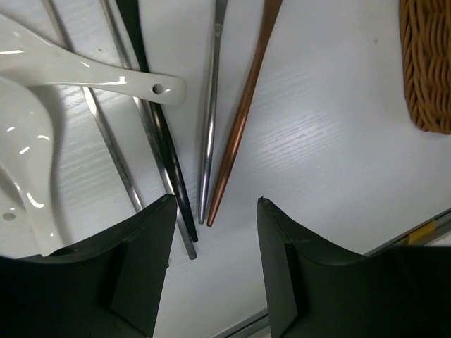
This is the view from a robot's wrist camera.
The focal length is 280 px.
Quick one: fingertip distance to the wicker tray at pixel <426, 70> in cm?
roughly 19.0 centimetres

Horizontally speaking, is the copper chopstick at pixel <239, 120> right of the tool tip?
yes

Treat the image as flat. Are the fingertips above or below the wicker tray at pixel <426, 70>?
The fingertips appear below the wicker tray at pixel <426, 70> in the image.

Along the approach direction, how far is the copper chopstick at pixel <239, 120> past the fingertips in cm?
About 7.0 centimetres, forward only.

